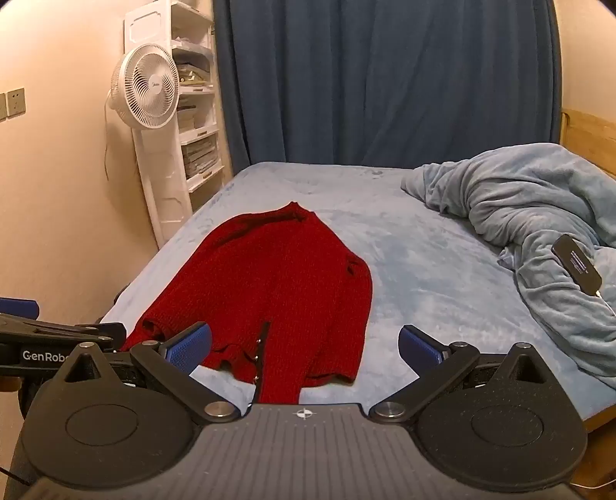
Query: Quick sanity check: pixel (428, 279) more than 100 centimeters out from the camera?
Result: no
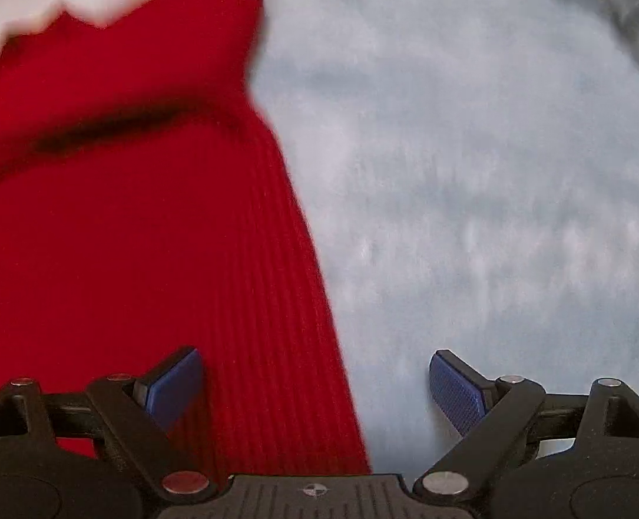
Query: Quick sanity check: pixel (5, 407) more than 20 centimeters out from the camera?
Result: no
